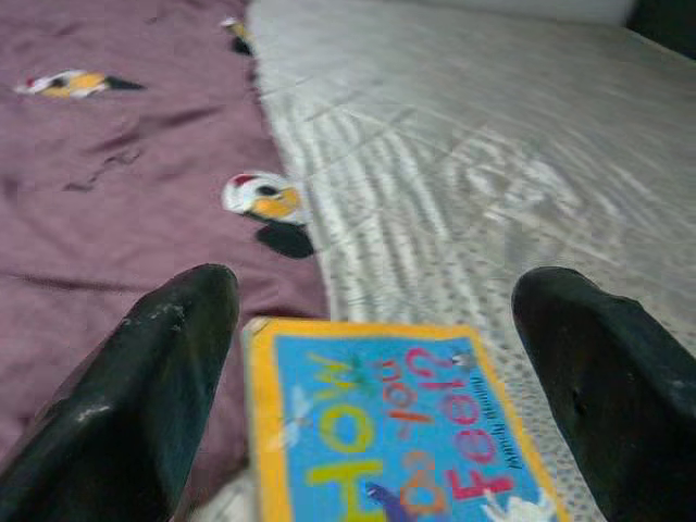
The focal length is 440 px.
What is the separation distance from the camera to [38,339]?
0.748 ft

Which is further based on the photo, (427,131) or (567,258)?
(427,131)

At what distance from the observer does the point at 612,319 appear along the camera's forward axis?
68mm

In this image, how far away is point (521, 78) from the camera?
2.885 feet

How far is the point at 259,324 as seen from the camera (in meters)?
0.29

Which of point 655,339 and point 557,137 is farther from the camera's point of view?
point 557,137

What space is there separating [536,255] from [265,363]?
0.31 meters

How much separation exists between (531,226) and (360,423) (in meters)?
0.33

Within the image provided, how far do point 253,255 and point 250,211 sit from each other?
0.07 m

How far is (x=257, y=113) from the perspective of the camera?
0.53 m

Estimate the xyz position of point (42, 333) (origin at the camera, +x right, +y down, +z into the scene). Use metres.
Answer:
(-0.163, 0.037, 0.231)

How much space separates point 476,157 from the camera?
593mm

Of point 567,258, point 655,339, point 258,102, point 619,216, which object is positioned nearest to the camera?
point 655,339

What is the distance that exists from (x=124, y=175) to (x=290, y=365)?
0.863ft

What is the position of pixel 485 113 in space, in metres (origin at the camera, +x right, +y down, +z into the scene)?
(0.215, -0.240, 0.713)

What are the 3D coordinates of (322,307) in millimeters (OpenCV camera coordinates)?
(-23, 34, 337)

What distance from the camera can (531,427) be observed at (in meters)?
0.30

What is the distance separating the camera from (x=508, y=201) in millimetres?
522

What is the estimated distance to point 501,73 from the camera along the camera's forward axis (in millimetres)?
884

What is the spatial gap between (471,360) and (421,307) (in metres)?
0.07

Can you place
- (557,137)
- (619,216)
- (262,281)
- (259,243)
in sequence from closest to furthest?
(262,281), (259,243), (619,216), (557,137)

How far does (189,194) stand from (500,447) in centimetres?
32.8

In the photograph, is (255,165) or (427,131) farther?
(427,131)
